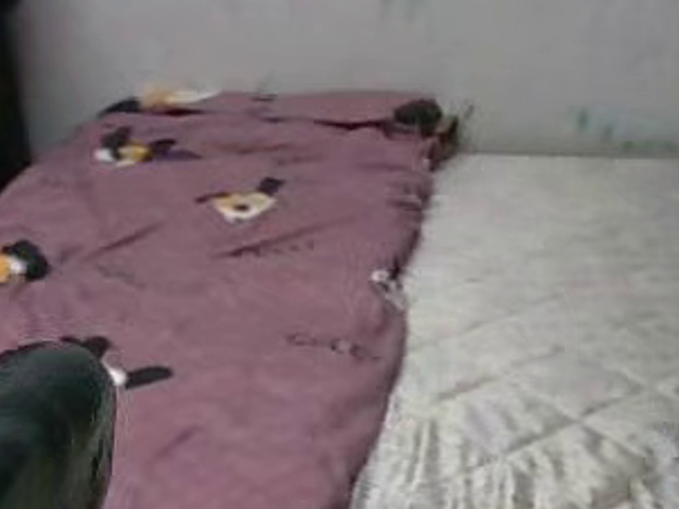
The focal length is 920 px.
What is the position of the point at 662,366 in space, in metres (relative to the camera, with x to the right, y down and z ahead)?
(0.302, 0.106, 0.848)

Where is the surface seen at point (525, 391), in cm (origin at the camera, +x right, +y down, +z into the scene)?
(16.7, 12.4, 81.4)

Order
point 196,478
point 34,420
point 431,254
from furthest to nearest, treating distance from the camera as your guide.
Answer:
point 431,254 → point 196,478 → point 34,420

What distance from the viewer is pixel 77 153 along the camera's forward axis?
4.488ft

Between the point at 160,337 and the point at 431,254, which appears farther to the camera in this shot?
the point at 431,254

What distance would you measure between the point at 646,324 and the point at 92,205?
69.8 centimetres

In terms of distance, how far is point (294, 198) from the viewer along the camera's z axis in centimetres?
118.5

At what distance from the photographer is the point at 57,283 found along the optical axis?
1003 millimetres

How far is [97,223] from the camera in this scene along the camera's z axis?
1.140m

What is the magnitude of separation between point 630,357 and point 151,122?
84.2cm

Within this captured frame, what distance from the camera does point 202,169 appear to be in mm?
1289

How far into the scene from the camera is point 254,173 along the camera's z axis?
126.3cm

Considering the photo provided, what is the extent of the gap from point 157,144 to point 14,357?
130.0 centimetres

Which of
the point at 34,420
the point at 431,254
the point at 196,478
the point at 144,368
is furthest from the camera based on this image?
the point at 431,254

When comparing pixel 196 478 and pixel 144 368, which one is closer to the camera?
pixel 196 478

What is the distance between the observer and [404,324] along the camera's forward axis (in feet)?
3.054

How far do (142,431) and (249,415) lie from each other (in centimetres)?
8.9

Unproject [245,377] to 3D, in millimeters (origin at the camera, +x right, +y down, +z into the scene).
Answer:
(-85, 111, 811)

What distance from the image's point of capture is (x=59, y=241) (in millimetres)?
1097

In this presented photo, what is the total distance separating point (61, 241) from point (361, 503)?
1.904 ft

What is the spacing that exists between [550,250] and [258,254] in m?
0.349

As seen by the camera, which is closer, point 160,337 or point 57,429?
point 57,429

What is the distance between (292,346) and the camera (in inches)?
33.83
